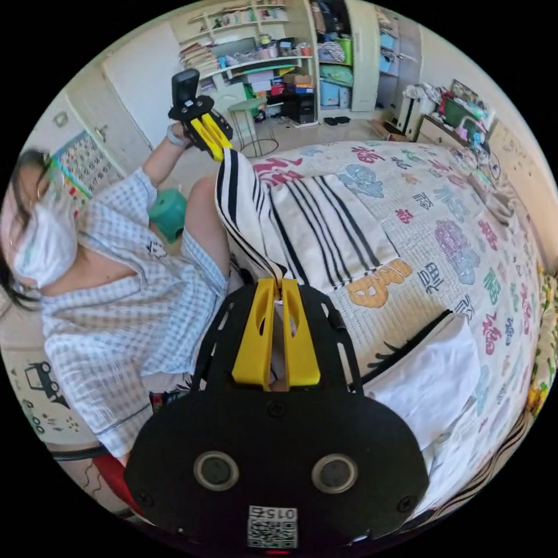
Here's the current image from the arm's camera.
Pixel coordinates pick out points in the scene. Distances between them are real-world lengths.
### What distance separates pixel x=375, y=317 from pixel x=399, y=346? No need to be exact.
7 cm.

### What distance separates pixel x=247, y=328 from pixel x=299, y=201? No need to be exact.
34 cm.

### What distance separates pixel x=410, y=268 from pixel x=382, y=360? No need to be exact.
20 cm.

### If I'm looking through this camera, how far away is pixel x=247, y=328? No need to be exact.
8 cm.

